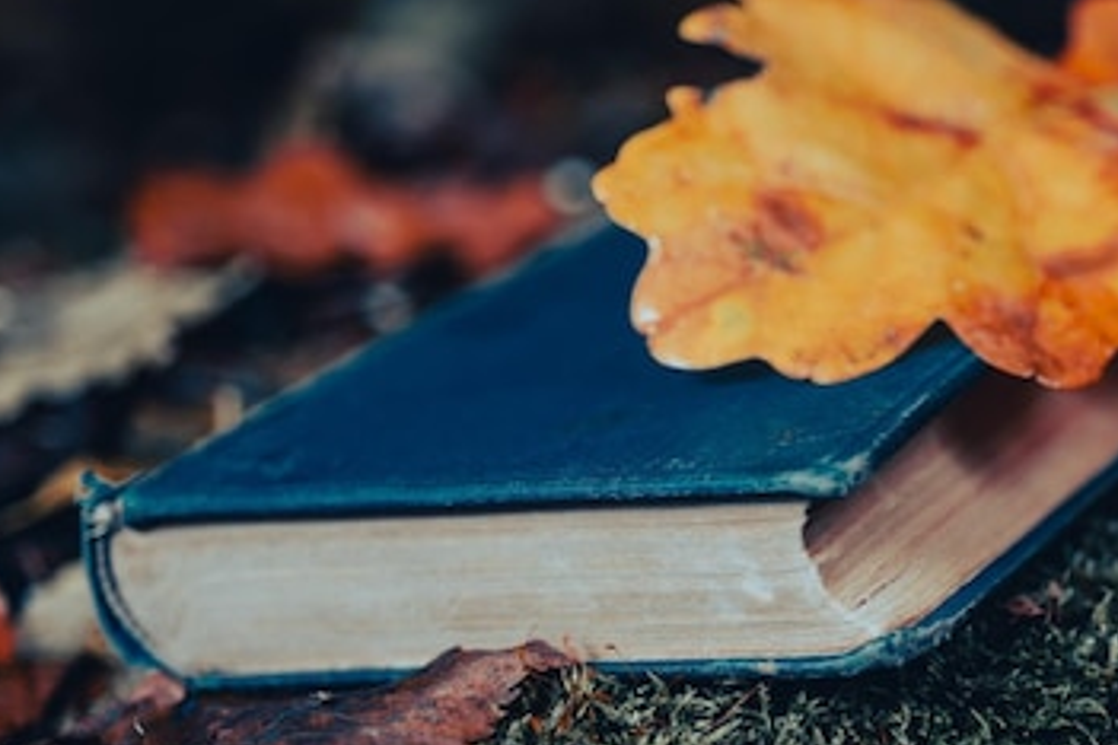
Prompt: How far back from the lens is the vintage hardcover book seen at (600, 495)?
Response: about 0.418 metres

